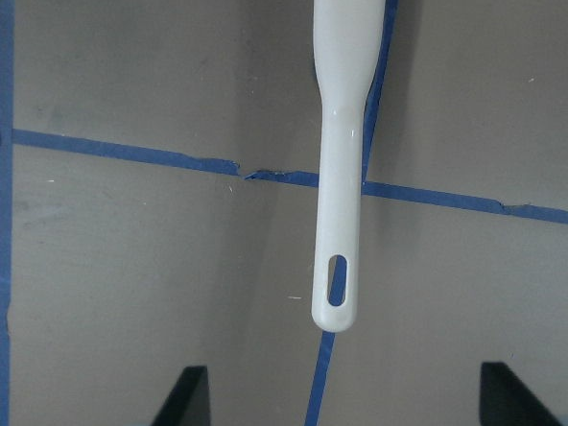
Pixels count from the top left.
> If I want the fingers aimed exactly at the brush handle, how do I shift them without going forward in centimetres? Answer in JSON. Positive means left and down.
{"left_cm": -0.9, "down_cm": -16.0}
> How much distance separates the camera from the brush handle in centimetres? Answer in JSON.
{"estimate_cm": 23.8}
